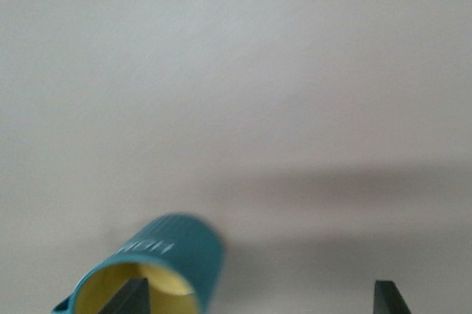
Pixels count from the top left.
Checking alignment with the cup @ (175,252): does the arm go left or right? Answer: Hmm, left.
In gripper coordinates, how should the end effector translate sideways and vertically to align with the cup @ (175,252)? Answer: Shift 6.9 cm left and 2.3 cm down.
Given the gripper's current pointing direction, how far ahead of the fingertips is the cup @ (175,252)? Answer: The cup @ (175,252) is 10.0 cm ahead.
